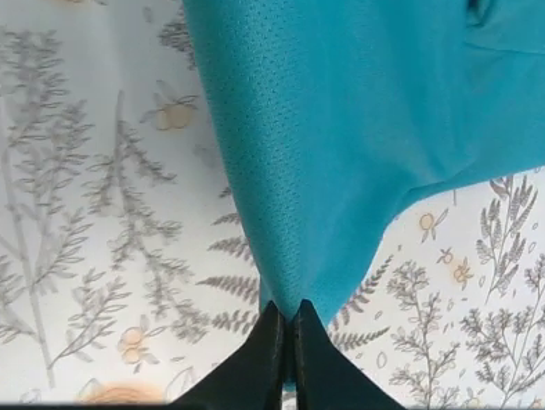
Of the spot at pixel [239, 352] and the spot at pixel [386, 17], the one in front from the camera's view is the spot at pixel [239, 352].
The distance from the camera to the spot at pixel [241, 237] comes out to 258 mm.
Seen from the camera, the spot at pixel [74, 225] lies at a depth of 235 mm.
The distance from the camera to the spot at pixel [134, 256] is 246 mm.
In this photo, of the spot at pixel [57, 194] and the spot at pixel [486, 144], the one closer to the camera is the spot at pixel [57, 194].
